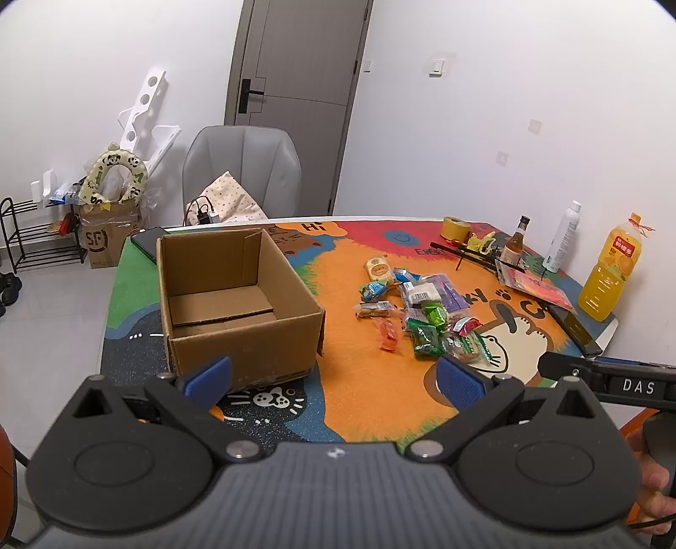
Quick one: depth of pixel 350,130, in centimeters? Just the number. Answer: 213.2
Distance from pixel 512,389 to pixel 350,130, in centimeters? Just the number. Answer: 235.3
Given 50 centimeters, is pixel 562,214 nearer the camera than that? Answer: no
